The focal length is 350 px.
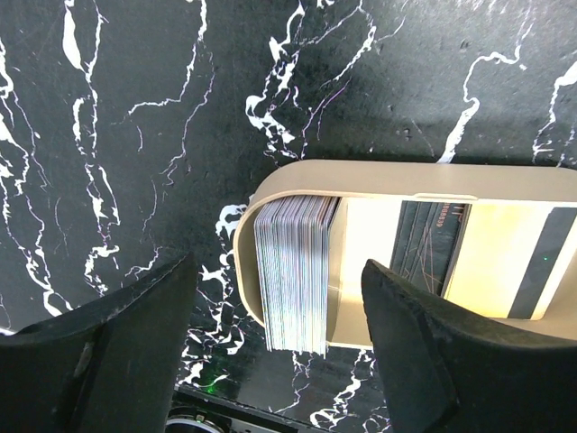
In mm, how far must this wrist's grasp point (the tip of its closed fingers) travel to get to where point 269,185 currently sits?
40

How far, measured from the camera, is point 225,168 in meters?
0.20

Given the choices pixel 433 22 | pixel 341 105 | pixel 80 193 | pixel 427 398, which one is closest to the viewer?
pixel 427 398

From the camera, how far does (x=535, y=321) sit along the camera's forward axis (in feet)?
0.65

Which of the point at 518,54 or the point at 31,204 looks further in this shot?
the point at 31,204

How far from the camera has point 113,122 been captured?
0.652ft

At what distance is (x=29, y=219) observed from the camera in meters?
0.25

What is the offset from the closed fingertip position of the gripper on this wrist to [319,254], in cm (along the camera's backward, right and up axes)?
(-0.2, 1.8, 0.4)

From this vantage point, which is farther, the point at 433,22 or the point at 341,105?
the point at 341,105

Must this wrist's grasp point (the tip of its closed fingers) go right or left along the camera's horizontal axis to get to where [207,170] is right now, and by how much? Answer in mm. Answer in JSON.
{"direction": "left", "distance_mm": 41}

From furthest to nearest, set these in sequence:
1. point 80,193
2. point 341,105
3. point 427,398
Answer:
point 80,193 → point 341,105 → point 427,398

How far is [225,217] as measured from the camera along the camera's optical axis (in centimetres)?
22.2

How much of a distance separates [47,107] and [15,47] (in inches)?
1.25

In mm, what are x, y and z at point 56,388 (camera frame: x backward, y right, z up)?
(-58, -38, -28)

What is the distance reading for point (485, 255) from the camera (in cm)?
18.7

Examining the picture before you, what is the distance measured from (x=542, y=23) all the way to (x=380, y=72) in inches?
2.57

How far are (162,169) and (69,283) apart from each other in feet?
0.49

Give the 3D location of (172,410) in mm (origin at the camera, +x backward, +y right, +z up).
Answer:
(-351, -110, -192)

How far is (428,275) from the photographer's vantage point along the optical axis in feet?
0.68

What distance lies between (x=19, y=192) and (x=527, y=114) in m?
0.31

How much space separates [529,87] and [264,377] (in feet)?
0.92

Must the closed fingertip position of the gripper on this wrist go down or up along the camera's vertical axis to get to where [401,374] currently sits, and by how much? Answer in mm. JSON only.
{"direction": "down", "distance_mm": 25}

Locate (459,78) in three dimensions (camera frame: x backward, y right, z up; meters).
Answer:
(-0.158, 0.080, 0.064)

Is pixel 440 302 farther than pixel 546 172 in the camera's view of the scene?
No

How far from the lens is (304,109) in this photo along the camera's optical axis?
178mm

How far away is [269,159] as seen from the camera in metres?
0.20

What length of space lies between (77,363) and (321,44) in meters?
0.15
